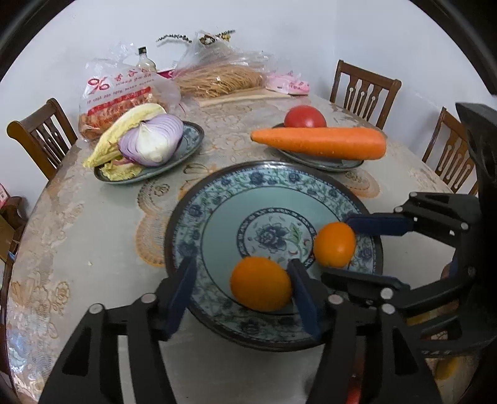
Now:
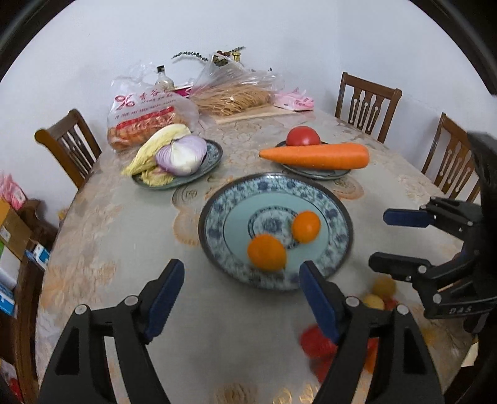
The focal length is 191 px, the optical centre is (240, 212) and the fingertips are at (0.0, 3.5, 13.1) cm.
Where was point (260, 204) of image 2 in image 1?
[253, 204]
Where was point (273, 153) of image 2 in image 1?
[269, 136]
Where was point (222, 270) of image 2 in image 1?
[198, 311]
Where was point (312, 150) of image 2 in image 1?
[319, 133]
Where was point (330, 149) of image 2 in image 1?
[340, 134]
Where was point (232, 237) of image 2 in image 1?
[214, 256]
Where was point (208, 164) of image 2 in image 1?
[185, 151]
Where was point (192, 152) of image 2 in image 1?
[164, 134]
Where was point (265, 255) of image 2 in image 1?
[261, 284]
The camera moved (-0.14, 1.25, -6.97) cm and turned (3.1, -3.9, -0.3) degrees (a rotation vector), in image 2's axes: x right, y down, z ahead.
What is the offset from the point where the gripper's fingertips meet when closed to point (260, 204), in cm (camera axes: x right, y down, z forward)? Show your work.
Match in image 1: (253, 204)
Lens distortion: small
Corrected for the turn = (253, 204) rotated by (-3.1, 3.9, 0.3) degrees = (266, 214)
Shift in y = 214 - 204 = 10 px
Pixels from centre = 214 - 212 = 2 px
Depth = (focal length * move down - pixels from centre * move ahead) / shift = (191 * 1.25 - 2 * (-6.97)) / 10 = (238.75 - (-13.94)) / 10 = 252.69 / 10 = 25.3 cm
Right of the camera = (x - centre x) * depth / focal length = (260 - 240) * 25.3 / 191 = 2.6 cm
Down from the camera = (y - centre y) * depth / focal length = (204 - 212) * 25.3 / 191 = -1.1 cm
Offset = (right, down, depth) - fingertips = (2.6, -1.1, 25.3) - (0.0, 3.5, 13.1) = (2.6, -4.6, 12.2) cm
Would the fingertips close on that exact spot? no
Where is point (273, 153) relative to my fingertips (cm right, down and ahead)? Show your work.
Match in image 1: (269, 136)
Lens distortion: small
Corrected for the turn = (269, 136) rotated by (-3.1, 3.9, 0.3) degrees = (282, 147)
Shift in x = 282 - 273 = 9 px, too small to triangulate
Depth by eye: about 27.8 cm
Right of the camera: about 5.0 cm
Down from the camera: about -8.9 cm
Offset = (right, down, depth) - fingertips = (5.0, -8.9, 27.8) - (0.0, 3.5, 13.1) = (5.0, -12.4, 14.7) cm
Would the fingertips close on that exact spot? no
